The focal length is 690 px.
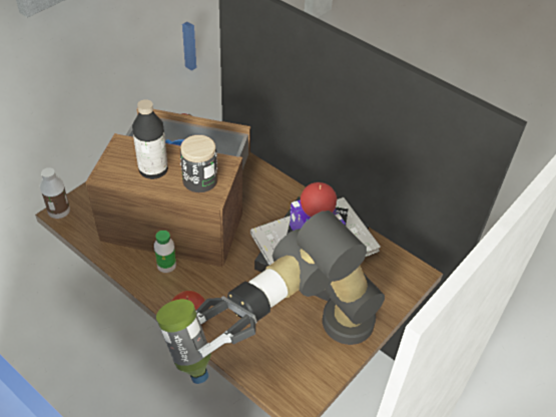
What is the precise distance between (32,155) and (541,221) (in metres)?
2.15

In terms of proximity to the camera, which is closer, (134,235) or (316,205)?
(316,205)

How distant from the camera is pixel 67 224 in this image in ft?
5.38

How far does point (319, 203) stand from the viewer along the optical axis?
56.82 inches

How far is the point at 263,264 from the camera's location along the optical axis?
5.044 ft

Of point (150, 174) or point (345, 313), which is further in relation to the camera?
point (150, 174)

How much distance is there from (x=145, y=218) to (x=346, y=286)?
488 millimetres

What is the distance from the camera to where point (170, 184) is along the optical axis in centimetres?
147.2

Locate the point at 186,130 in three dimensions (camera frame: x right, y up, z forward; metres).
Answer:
(-0.220, 0.188, 1.655)

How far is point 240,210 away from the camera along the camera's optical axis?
5.410ft

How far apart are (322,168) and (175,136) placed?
44.0 centimetres

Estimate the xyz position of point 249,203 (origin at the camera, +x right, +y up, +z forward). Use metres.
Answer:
(-0.070, 0.011, 1.706)

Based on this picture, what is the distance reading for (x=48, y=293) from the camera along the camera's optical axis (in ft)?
7.64

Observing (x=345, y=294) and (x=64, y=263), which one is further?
(x=64, y=263)

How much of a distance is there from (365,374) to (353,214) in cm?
75.2

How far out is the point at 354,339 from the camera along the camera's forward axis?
142.7 centimetres

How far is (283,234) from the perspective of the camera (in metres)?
1.58

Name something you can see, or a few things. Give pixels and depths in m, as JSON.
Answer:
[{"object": "bottle", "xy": [164, 252], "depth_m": 1.500}, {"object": "jar", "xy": [198, 163], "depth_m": 1.393}]
